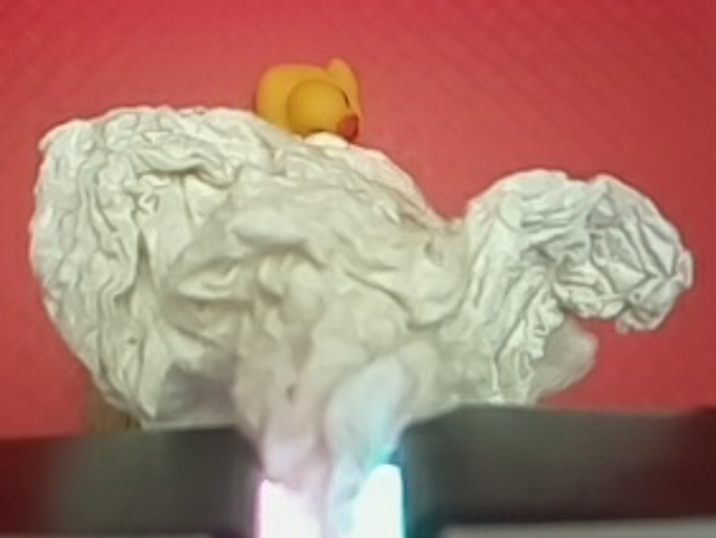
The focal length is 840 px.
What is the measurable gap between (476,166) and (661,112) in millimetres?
67

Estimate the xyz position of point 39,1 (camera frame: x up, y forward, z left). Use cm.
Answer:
(8.7, 26.2, 10.5)

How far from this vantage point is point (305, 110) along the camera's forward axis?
254 mm

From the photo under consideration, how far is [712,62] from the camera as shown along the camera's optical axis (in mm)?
287

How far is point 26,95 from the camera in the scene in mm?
258

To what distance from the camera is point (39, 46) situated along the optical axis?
0.853ft

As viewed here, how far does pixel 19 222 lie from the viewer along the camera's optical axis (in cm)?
25.7

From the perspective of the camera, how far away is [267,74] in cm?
26.2

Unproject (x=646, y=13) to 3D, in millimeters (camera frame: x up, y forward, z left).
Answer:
(87, 285, -100)

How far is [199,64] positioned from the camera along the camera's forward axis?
26.7 centimetres

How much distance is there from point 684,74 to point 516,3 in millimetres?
62

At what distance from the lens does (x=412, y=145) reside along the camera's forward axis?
274mm

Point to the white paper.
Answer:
(293, 275)

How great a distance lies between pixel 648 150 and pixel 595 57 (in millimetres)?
36
